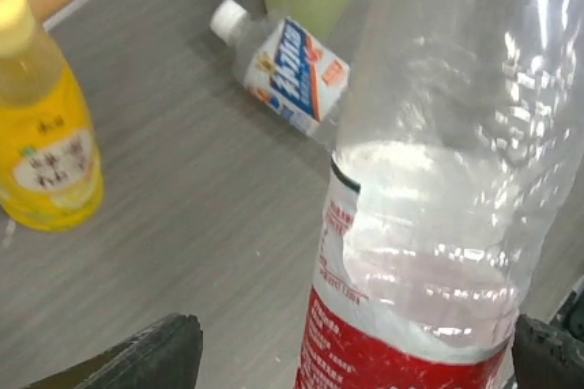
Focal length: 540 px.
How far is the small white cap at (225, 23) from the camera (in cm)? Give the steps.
Actual size: about 3.0 cm
Edges: (217, 35), (238, 4)
Size in the image = sqrt((238 - 217)^2 + (35 - 4)^2) = 37 px
Distance from the camera = focal length * actual size / size in the image = 540 * 3.0 / 37 = 43.8 cm
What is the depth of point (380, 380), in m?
0.134
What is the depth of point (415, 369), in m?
0.131
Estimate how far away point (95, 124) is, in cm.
41.2
